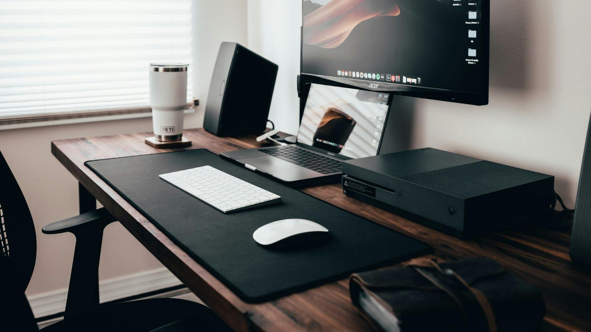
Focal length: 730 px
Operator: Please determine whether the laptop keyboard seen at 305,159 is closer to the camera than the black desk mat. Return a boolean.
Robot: False
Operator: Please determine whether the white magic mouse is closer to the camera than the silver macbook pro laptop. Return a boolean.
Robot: True
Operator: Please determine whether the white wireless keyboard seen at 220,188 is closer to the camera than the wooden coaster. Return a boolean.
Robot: True
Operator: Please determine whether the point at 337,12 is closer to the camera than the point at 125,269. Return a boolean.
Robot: True
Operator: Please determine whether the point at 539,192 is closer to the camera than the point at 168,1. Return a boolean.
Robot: True
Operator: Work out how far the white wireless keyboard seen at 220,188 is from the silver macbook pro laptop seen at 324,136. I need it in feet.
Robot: About 1.2 ft, straight-line.
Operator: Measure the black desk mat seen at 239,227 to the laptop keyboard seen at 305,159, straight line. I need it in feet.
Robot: It comes to 1.4 ft.
